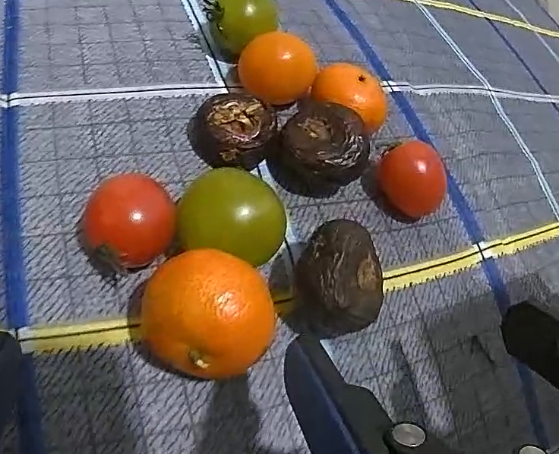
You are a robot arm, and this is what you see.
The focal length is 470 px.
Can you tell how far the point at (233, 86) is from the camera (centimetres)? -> 22.3 cm, roughly.
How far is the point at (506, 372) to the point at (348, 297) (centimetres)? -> 10.6 cm or so.
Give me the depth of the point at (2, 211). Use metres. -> Close to 0.150 m.
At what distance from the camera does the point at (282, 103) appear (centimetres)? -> Looks like 21.6 cm.
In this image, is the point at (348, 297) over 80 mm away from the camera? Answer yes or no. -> Yes.
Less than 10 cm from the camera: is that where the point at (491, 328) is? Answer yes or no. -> No.
